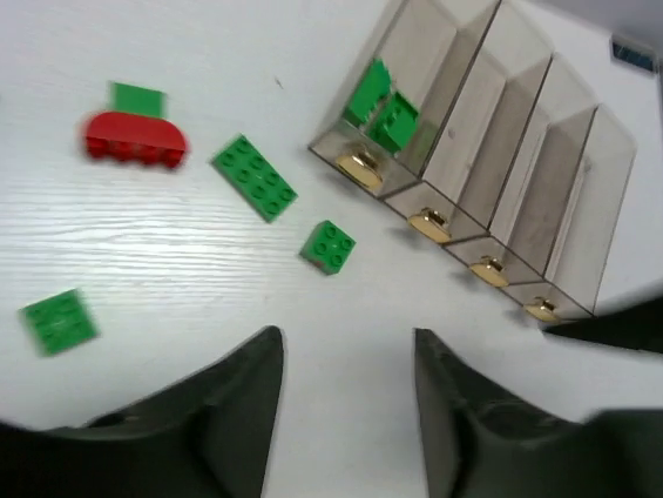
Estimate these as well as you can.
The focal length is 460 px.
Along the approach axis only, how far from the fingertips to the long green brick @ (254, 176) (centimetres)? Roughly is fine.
Around 21 cm.
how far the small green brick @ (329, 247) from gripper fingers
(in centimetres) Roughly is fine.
Around 23 cm.
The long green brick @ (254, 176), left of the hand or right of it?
Left.
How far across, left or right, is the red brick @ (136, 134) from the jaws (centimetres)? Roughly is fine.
14 cm to the left.
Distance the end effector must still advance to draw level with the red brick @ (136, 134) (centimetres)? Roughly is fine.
Around 18 cm.
